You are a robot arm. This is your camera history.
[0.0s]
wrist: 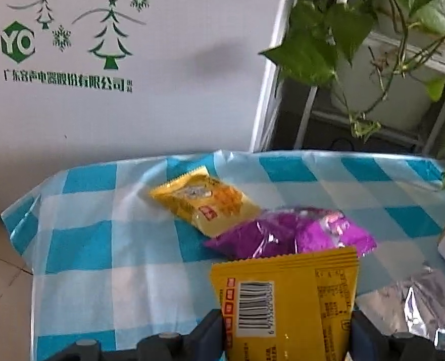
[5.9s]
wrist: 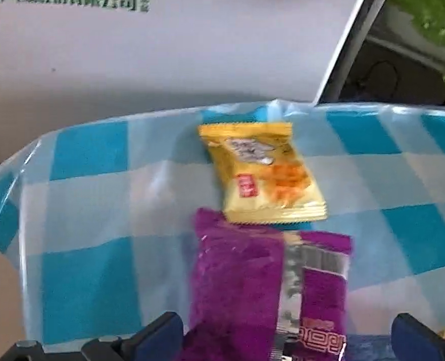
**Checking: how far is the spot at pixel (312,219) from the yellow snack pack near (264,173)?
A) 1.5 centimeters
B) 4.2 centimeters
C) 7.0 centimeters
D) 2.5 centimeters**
B

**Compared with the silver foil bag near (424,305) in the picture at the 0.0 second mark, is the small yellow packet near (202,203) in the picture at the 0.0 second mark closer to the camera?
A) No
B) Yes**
A

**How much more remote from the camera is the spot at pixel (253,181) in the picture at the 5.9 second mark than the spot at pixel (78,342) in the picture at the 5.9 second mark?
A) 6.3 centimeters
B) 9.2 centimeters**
A

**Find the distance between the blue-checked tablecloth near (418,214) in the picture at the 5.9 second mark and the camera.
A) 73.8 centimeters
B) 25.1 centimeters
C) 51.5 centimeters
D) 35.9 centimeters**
B

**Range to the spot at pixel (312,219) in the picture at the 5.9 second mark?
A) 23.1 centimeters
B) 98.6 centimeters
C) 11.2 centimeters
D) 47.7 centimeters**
A

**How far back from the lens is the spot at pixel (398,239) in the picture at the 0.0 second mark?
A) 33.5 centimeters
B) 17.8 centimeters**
A

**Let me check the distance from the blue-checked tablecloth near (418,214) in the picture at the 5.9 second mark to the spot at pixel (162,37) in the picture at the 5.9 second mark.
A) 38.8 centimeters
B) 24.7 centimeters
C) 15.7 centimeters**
B

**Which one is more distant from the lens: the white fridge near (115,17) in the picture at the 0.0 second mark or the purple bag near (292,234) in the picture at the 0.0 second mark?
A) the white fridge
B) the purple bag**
A

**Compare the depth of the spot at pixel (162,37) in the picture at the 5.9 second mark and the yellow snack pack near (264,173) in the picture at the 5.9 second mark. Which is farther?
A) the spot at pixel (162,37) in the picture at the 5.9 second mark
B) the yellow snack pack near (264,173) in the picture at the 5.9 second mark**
A

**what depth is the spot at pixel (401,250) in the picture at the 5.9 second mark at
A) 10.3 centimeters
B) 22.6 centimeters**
B

